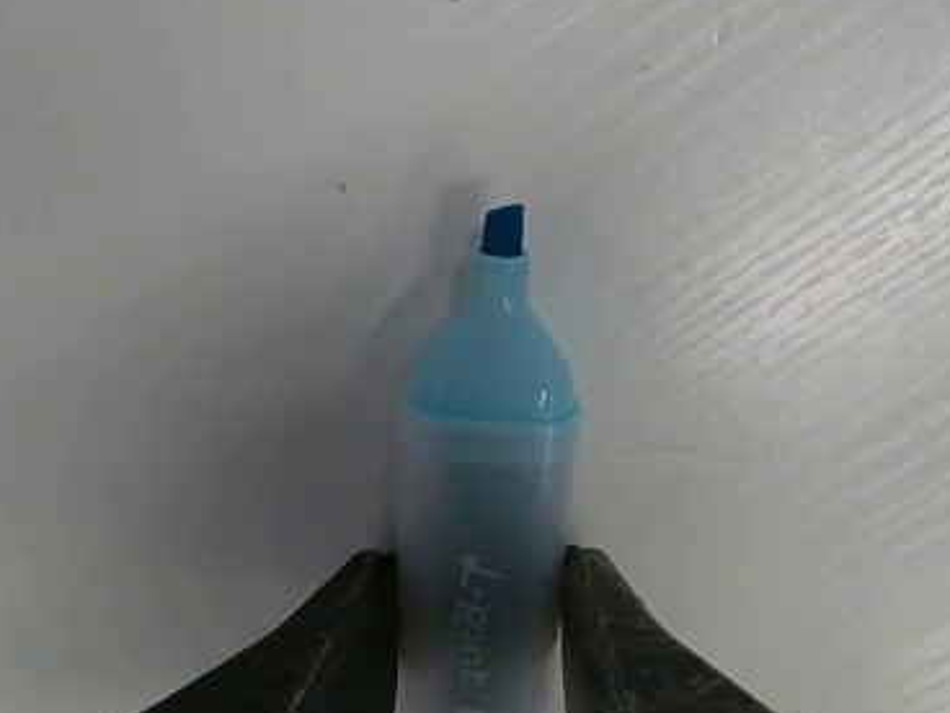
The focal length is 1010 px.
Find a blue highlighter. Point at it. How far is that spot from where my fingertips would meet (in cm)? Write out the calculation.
Where the fingertips would meet: pixel (478, 567), depth ≈ 14.9 cm
Blue highlighter: pixel (491, 409), depth ≈ 13.1 cm
Ahead = object depth − fingertip depth = 13.1 − 14.9 = -1.8 cm
Right of the fingertips ≈ 0.2 cm
Down from the fingertips ≈ -2.2 cm
Distance = √(ahead² + right² + down²) = √((-1.8)² + 0.2² + (-2.2)²) = 2.8 cm
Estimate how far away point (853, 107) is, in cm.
12.7
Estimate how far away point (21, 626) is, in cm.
15.1
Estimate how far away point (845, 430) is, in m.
0.147
